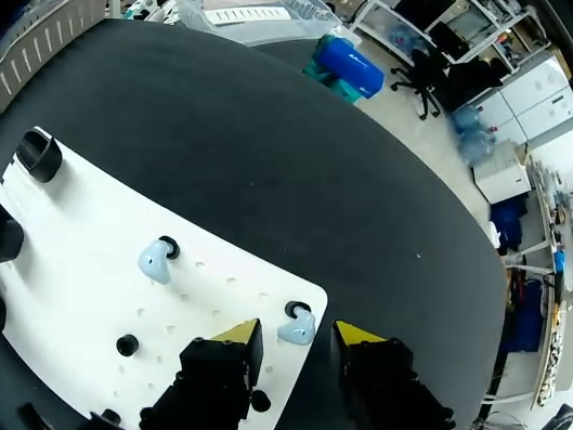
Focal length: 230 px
depth order the spot at (295, 121) vs the pale blue earbud near (295, 331) - farther:
spot at (295, 121)
lens-to-spot at (309, 250) distance (centimeters):
15.0
sensor-to-spot at (390, 342) distance (centimeters):
7.6
the spot at (286, 169) camera depth (centimeters):
16.4
real distance the pale blue earbud near (295, 331) to the spot at (309, 250) (centimeters):
6.6
